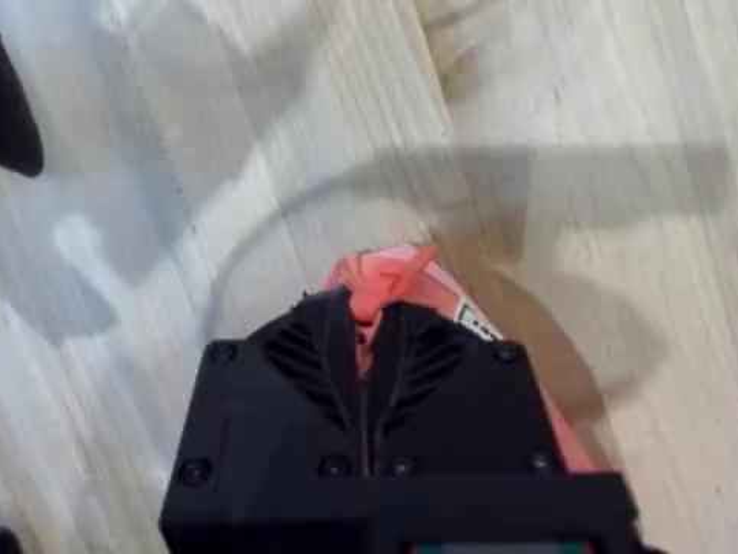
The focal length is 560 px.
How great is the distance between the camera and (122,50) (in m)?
0.27

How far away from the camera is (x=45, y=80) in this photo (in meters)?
0.28

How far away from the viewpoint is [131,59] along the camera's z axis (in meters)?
0.27

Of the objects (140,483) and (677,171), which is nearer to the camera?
(677,171)

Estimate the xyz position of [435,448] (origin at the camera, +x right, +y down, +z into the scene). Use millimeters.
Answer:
(16, 40, 132)

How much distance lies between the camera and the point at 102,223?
29.2 cm

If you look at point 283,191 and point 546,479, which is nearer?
point 546,479

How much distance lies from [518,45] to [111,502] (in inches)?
12.79

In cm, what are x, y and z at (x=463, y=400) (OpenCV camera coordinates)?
(2.4, 3.2, 14.5)

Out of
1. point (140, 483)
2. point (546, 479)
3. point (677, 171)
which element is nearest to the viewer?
point (546, 479)

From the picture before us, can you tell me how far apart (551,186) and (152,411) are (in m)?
0.24

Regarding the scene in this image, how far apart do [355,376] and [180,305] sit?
0.531 ft

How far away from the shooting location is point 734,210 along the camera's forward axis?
0.25 meters

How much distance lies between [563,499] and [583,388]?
178 millimetres

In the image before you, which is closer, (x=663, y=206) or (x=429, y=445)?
(x=429, y=445)

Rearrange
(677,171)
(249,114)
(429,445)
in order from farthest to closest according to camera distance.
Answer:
1. (249,114)
2. (677,171)
3. (429,445)

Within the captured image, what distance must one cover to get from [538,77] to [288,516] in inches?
8.42

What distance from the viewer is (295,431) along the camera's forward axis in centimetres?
13.6

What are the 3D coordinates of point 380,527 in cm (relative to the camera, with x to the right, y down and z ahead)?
(0.2, 4.8, 10.8)

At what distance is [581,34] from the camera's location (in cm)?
24.4

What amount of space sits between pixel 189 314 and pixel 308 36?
151mm

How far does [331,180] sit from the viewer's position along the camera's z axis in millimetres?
271

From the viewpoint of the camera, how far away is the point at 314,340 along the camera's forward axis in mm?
172
